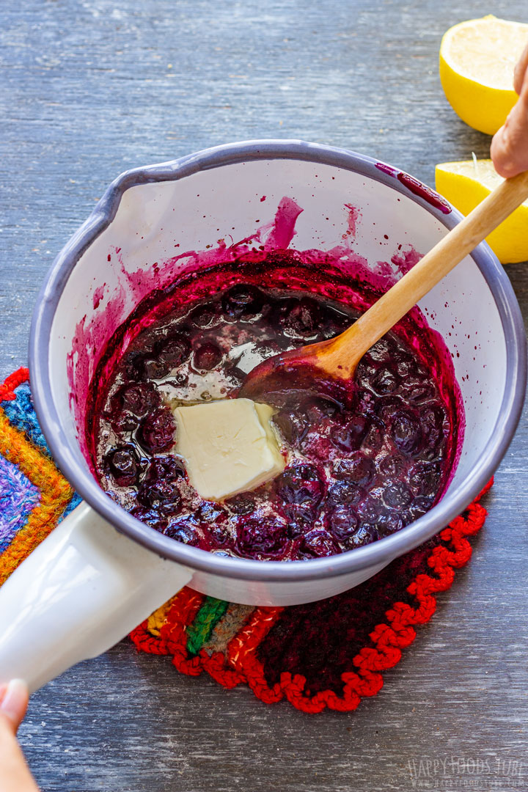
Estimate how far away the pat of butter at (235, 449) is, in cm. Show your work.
Opposite edges: (175, 449), (280, 449)
Real size ≈ 3.5 cm
Size in the image = 280 - 175 = 105 px
Focal length ≈ 1680 px
Depth = focal length · real size / size in the image = 1680 · 3.5 / 105 = 56.0 cm
